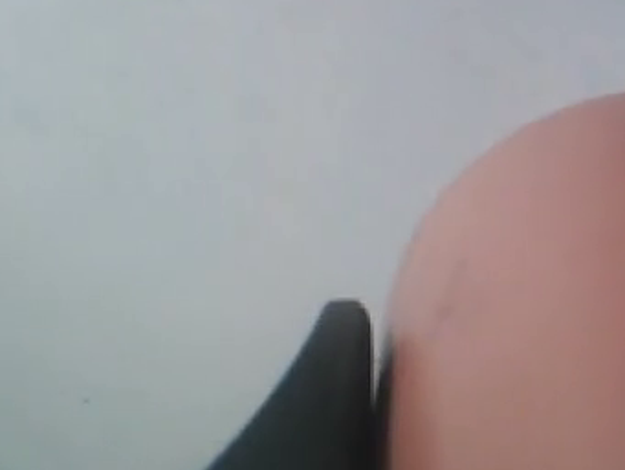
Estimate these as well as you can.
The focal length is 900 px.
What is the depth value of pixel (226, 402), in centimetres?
23.0 centimetres, roughly.
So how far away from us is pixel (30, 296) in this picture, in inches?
It's 9.3 inches away.
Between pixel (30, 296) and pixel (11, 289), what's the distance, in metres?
Straight line: 0.005 metres.
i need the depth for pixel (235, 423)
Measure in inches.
The depth is 9.1 inches.
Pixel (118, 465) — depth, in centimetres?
Somewhere near 23.7 centimetres.
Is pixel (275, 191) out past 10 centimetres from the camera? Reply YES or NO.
YES
